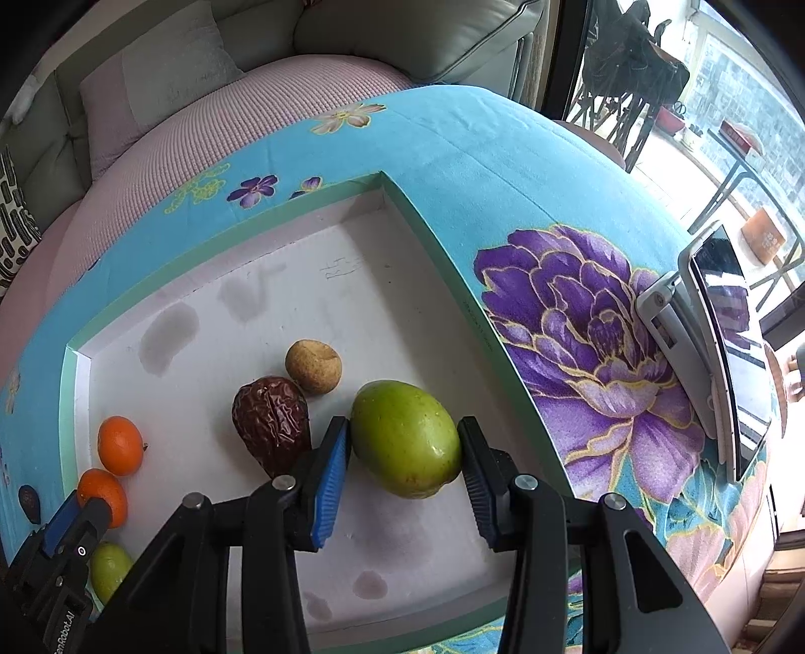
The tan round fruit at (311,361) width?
3 centimetres
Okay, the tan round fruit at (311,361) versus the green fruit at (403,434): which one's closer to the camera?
The green fruit
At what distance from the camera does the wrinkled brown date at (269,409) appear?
12 centimetres
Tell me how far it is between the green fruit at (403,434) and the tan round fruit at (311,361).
5 centimetres
